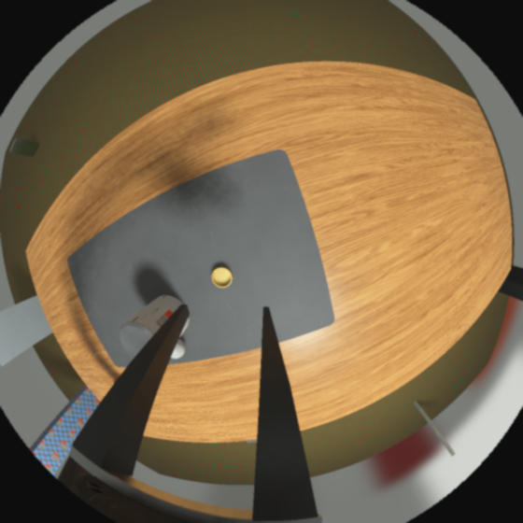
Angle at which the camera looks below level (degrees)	80
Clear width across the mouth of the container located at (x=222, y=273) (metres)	0.029
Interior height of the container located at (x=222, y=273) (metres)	0.010
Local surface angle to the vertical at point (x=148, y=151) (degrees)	90
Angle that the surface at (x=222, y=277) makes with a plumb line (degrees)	89
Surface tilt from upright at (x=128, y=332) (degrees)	90
